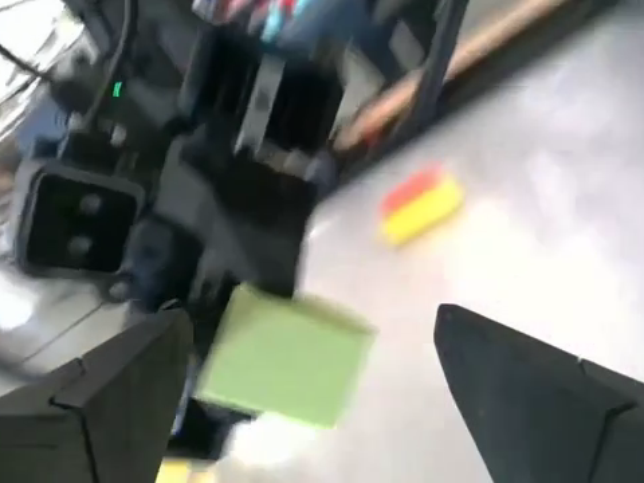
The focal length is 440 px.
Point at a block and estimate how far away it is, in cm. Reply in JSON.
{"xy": [286, 354], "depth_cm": 11.0}
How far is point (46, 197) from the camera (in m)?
0.174
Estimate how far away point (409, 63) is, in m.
0.865
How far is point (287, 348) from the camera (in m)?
0.110
